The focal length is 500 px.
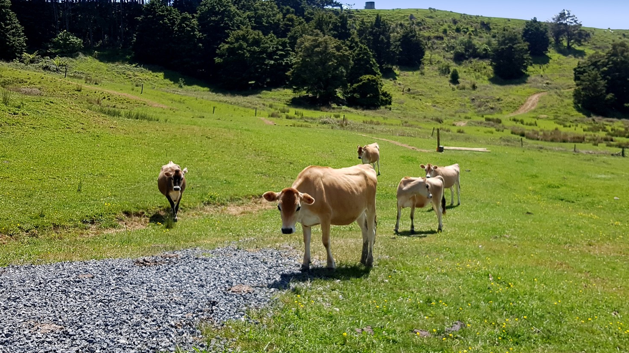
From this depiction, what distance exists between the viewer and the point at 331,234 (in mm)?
20514

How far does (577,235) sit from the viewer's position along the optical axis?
22818 millimetres

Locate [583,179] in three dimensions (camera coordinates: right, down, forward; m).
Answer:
(21.43, 0.20, 38.73)

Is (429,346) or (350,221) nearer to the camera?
(429,346)

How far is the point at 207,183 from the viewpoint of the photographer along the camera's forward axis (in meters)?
28.1

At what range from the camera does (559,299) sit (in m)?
12.5

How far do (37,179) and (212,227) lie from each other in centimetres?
1042

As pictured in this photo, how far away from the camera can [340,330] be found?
9.80m

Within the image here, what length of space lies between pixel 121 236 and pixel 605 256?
1889 cm

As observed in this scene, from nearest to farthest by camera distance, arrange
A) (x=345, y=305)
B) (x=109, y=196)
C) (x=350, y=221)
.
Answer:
1. (x=345, y=305)
2. (x=350, y=221)
3. (x=109, y=196)

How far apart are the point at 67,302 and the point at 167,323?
235 centimetres

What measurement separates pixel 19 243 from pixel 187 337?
12.2 metres

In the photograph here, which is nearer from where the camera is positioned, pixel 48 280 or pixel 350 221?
pixel 48 280

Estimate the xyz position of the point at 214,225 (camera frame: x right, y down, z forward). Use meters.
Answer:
(-4.22, 2.11, 21.62)

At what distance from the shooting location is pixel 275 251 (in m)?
16.0

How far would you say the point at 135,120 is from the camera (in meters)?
42.7

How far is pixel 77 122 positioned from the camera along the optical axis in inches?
1483

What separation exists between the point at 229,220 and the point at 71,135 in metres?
17.4

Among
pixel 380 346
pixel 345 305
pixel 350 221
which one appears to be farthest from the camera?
pixel 350 221

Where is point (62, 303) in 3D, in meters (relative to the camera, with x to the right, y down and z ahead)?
(-4.94, 2.51, 10.13)

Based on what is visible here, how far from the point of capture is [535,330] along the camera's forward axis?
10.6 m

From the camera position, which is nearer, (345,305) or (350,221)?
(345,305)

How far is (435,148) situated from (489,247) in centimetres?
3075
